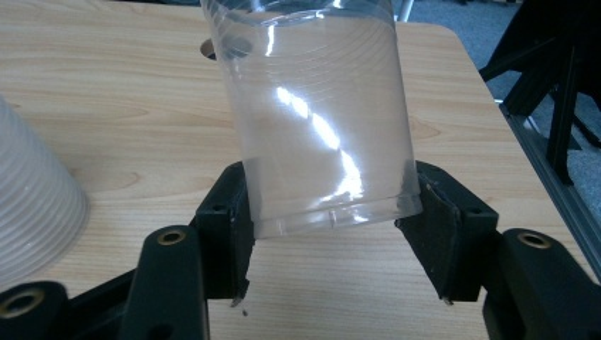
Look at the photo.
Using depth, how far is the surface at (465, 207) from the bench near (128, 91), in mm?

roughly 268 millimetres

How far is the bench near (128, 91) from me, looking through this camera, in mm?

roughly 254 millimetres

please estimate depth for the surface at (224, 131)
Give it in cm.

roughly 23.1 centimetres

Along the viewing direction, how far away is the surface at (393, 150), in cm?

roughly 8.0 centimetres

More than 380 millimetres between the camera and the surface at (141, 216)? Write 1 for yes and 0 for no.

0

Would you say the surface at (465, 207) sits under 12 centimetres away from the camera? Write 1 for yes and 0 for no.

1

